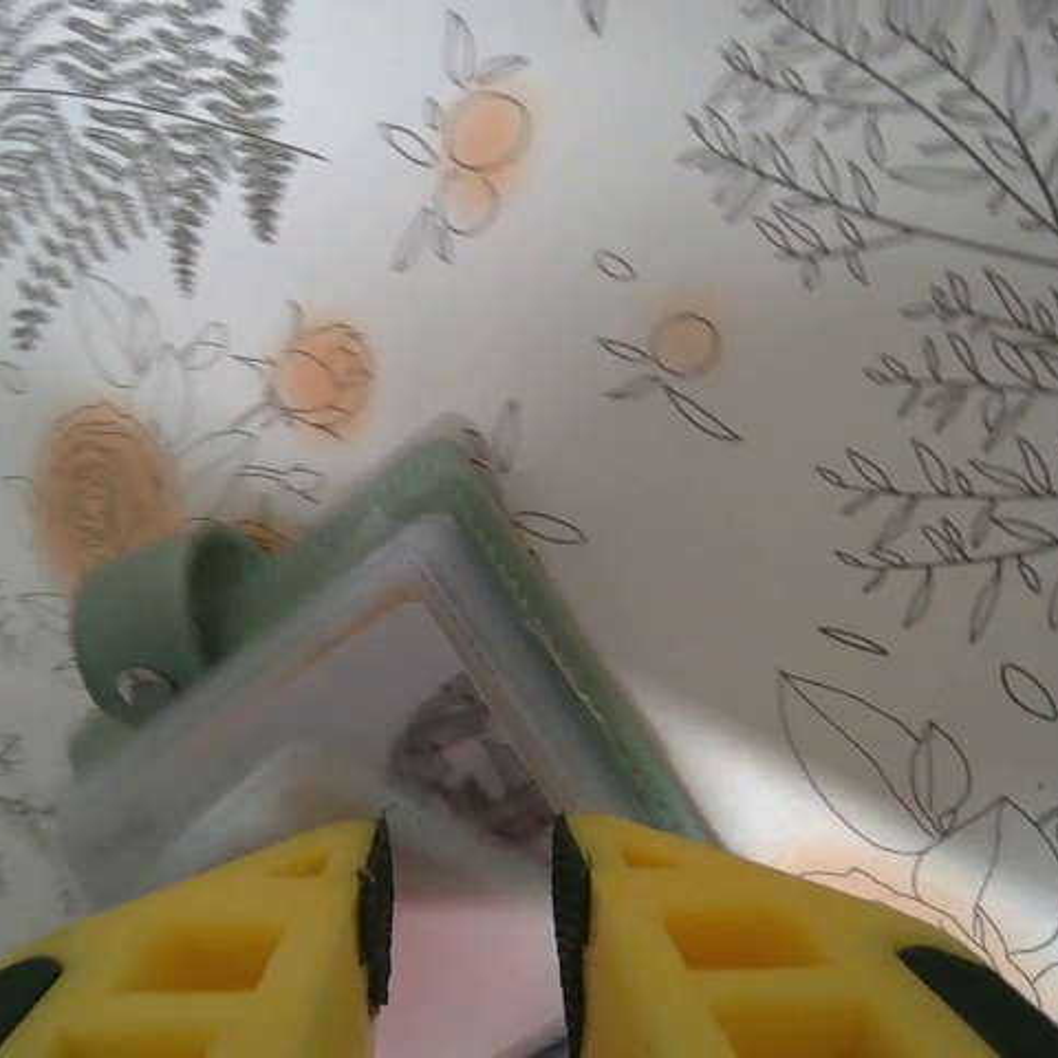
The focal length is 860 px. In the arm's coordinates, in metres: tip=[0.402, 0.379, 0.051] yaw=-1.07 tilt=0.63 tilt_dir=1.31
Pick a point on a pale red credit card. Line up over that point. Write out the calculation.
Pale red credit card: at (461, 959)
Spot straight below the gripper: (552, 793)
Offset right in the picture ≈ -0.013 m
Offset up in the picture ≈ -0.025 m
Picture right, in the arm's axes = (cos(yaw), sin(yaw)) = (cos(-1.07), sin(-1.07)) = (0.480, -0.877)
Picture up, in the arm's axes = (-sin(yaw), cos(yaw)) = (0.877, 0.480)
Move = offset right · picture right + offset up · picture up = -0.013 · (0.480, -0.877) + (-0.025) · (0.877, 0.480) = (-0.028, -0.001) m
New position = tip + move = (0.402, 0.379) + (-0.028, -0.001) = (0.374, 0.378) m
Distance to move = √((-0.028)² + (-0.001)²) = 0.028 m
Lined up before moving (within 0.02 m)? 0.028 ≥ 0.02, so no
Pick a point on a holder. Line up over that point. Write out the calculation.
Holder: at (567, 629)
Spot straight below the gripper: (552, 793)
Offset right in the picture ≈ -0.001 m
Offset up in the picture ≈ 0.021 m
Picture right, in the arm's axes = (cos(yaw), sin(yaw)) = (cos(-1.07), sin(-1.07)) = (0.480, -0.877)
Picture up, in the arm's axes = (-sin(yaw), cos(yaw)) = (0.877, 0.480)
Move = offset right · picture right + offset up · picture up = -0.001 · (0.480, -0.877) + 0.021 · (0.877, 0.480) = (0.018, 0.011) m
New position = tip + move = (0.402, 0.379) + (0.018, 0.011) = (0.420, 0.390) m
Distance to move = √(0.018² + 0.011²) = 0.021 m
Lined up before moving (within 0.02 m)? 0.021 ≥ 0.02, so no
